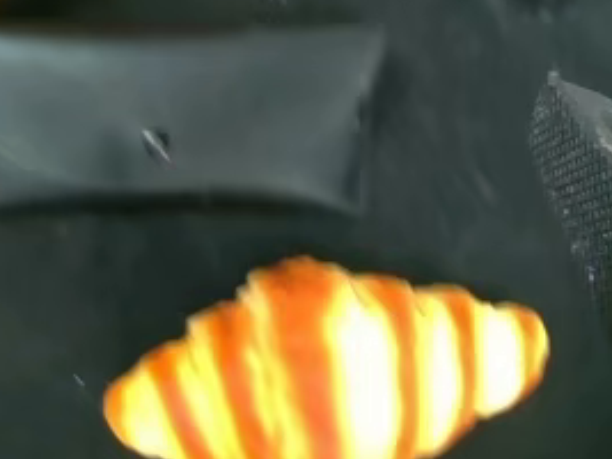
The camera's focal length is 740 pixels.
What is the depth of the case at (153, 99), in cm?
26.5
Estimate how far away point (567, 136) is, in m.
0.109
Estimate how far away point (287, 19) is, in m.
0.312
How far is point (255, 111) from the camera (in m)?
0.266
